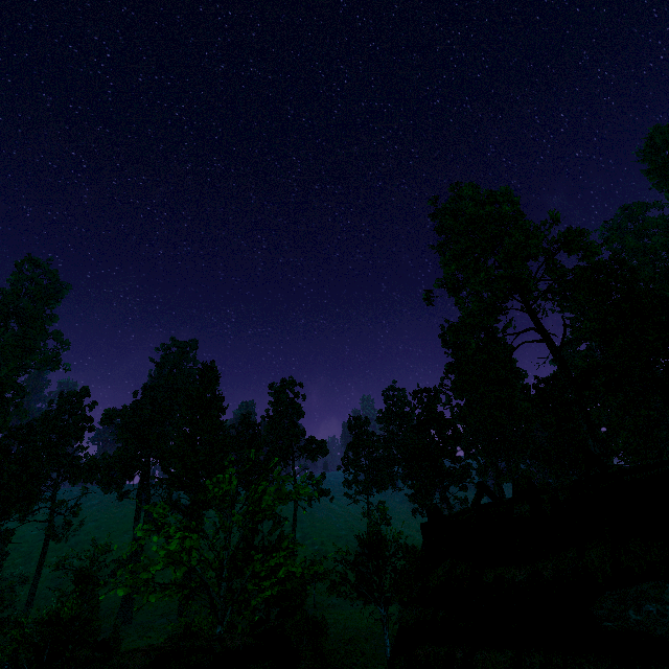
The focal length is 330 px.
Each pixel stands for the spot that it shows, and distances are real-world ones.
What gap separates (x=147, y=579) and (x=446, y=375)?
4401 cm

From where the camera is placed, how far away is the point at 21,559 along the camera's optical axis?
58.7 m

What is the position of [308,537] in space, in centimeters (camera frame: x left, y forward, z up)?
(516, 6744, -4099)

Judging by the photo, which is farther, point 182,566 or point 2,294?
point 2,294

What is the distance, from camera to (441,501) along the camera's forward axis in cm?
3694

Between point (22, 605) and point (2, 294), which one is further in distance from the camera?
point (2, 294)

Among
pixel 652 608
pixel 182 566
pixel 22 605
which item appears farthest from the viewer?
pixel 22 605

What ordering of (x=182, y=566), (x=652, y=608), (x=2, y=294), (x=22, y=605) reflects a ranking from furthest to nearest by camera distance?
(x=2, y=294) > (x=22, y=605) > (x=182, y=566) > (x=652, y=608)

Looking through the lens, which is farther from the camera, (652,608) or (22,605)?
(22,605)

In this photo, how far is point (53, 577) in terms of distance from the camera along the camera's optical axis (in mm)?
53844

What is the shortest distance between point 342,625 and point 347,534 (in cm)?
4080

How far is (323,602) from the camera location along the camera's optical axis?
4100 cm

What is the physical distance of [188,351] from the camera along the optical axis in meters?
66.6

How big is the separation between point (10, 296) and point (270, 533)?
62549 mm

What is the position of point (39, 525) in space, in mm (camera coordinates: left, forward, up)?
(64500, 73062, -41668)

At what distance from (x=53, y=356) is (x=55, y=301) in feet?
43.9

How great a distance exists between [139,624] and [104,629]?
4.52m

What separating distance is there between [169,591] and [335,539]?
5778cm

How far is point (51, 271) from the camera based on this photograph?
63.9 m

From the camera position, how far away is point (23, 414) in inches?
2206

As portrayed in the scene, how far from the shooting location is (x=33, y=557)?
58812 mm

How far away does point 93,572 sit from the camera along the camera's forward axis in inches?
1090

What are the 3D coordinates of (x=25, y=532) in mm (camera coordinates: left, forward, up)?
(63890, 69188, -40972)
